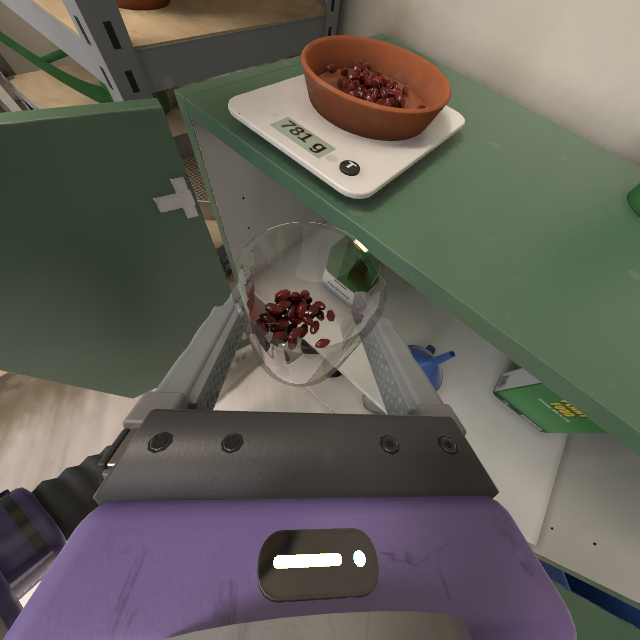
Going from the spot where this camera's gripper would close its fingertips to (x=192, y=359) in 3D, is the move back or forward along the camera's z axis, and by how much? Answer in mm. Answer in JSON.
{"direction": "back", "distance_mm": 79}

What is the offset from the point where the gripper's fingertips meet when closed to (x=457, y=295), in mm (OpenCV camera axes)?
(117, -3, 15)

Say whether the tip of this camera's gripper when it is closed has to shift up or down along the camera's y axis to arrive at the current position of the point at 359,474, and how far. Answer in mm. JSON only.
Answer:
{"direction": "down", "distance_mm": 49}

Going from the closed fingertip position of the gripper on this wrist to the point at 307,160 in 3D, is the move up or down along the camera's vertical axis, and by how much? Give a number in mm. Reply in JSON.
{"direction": "up", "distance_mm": 119}

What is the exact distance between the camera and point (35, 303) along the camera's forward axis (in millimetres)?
334

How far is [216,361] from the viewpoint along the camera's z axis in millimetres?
90

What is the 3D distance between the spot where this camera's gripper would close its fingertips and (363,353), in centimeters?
38.7

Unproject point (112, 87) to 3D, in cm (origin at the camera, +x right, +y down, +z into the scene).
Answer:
(-25.8, -28.9, 29.3)

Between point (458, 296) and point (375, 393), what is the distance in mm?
356

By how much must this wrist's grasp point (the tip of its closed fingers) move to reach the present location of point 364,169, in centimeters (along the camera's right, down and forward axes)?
(4.9, -11.5, 3.7)

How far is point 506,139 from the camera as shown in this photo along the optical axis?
30.3 centimetres

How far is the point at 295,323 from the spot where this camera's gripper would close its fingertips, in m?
0.020

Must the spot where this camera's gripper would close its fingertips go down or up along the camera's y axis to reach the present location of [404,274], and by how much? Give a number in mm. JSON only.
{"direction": "up", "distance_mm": 23}

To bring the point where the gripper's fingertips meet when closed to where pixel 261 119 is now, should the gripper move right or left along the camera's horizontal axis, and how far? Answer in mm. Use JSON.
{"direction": "left", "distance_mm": 43}

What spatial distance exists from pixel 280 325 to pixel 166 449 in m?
0.114

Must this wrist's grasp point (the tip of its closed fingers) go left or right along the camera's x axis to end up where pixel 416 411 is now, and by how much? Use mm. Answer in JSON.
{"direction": "right", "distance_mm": 44}

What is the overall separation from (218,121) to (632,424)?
1.361ft

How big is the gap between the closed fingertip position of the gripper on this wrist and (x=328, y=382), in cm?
71.5

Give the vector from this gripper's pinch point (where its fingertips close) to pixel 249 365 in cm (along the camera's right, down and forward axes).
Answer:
(-26.5, 19.4, 75.4)

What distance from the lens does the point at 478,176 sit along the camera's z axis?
257 mm
